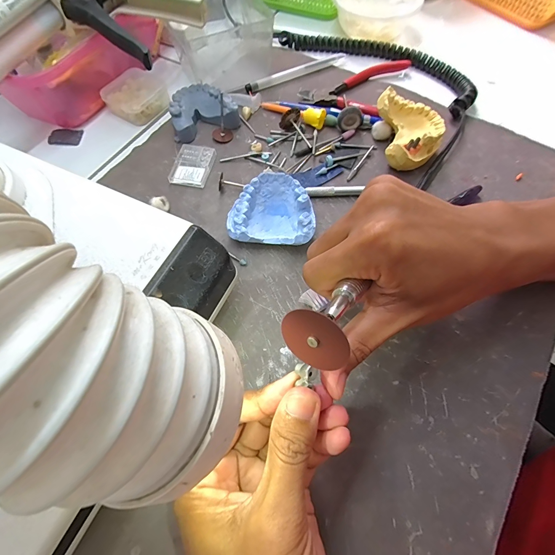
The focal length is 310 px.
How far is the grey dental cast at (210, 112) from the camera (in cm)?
32.2
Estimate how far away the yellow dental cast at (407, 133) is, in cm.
29.2
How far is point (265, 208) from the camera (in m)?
0.243
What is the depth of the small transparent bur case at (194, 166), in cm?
30.1
